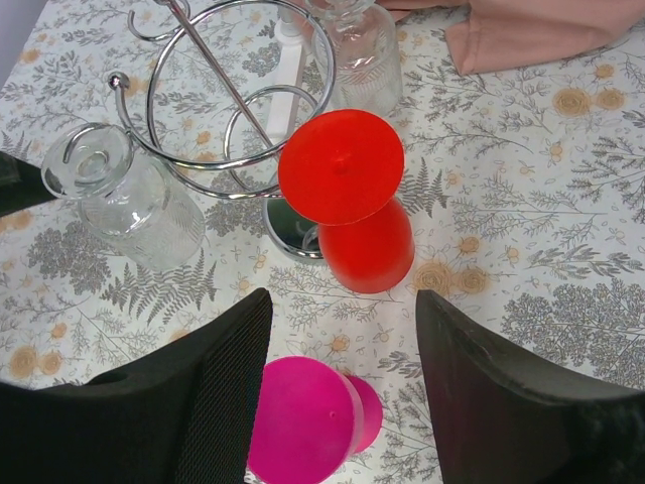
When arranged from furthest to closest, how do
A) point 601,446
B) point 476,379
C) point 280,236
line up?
point 280,236, point 476,379, point 601,446

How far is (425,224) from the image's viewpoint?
18.86 inches

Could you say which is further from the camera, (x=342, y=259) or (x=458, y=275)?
(x=458, y=275)

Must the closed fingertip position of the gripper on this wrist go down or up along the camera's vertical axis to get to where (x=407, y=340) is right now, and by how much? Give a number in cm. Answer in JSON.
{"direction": "down", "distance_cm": 8.1}

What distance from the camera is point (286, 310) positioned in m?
0.49

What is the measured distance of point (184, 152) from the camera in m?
0.60

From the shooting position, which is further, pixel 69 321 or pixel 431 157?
pixel 69 321

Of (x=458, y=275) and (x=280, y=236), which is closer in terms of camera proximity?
(x=458, y=275)

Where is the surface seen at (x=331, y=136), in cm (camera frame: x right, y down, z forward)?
(0.5, -6.3, 26.1)

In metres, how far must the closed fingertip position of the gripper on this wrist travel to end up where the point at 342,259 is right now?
0.19

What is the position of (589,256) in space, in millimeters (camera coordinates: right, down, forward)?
(270, 15, 424)

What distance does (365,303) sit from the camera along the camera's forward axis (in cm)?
46.7

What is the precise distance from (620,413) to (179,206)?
325 millimetres

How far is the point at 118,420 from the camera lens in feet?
0.17

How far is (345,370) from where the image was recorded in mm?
448

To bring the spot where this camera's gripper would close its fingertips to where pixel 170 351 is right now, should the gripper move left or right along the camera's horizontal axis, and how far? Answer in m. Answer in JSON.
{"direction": "left", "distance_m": 0.038}

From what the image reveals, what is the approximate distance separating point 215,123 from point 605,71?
0.49 meters

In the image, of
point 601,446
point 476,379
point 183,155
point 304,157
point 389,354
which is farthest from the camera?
point 183,155

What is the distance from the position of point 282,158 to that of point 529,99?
37.5 centimetres

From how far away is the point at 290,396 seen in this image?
290 mm

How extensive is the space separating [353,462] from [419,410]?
8.1cm

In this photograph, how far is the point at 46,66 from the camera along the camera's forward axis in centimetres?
73.2

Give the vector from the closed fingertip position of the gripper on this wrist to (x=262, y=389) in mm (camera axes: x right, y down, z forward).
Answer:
(-48, 80, 149)

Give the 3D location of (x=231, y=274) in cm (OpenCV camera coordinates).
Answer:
(-10.6, 3.9, 51.9)

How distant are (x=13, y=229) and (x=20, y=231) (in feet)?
0.04

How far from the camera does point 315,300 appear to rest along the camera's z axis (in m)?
0.48
